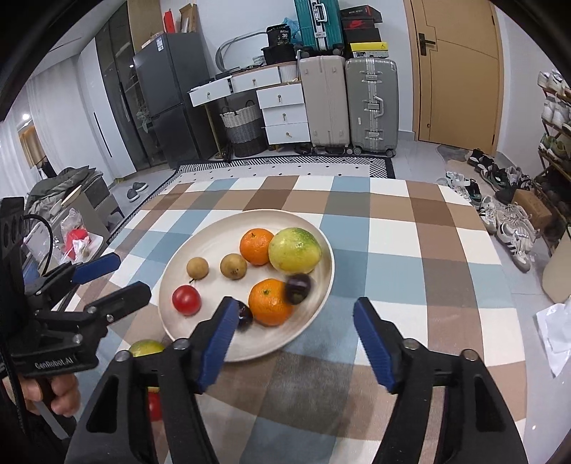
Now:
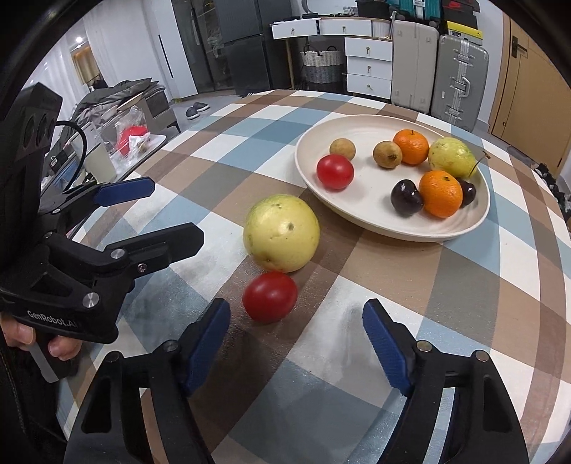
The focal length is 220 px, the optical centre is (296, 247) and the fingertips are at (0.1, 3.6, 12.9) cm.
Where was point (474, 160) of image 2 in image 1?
[313, 249]
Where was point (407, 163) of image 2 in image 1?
[256, 265]
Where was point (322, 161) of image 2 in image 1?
[175, 293]
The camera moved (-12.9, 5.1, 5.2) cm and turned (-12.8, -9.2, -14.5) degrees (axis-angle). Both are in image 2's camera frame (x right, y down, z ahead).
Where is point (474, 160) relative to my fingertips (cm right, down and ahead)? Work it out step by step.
In image 1: (313, 249)
Lens distortion: too large to triangulate
Depth by eye ≈ 16.3 cm
Right of the camera ≈ 19.2 cm
Down from the camera ≈ -9.4 cm
Offset = (right, down, depth) - fingertips = (19.2, -9.4, 16.3) - (0.1, 3.6, 12.9) = (19.1, -13.0, 3.4) cm
Between the fingers? no
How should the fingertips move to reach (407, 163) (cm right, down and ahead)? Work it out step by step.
In image 1: (256, 265)
Lens distortion: too large to triangulate
Depth by eye ≈ 21.8 cm
Right of the camera ≈ 12.9 cm
Down from the camera ≈ -9.7 cm
Offset = (right, down, depth) - fingertips = (12.9, -9.7, 21.8) - (0.1, 3.6, 12.9) = (12.8, -13.3, 8.9) cm
Between the fingers? no
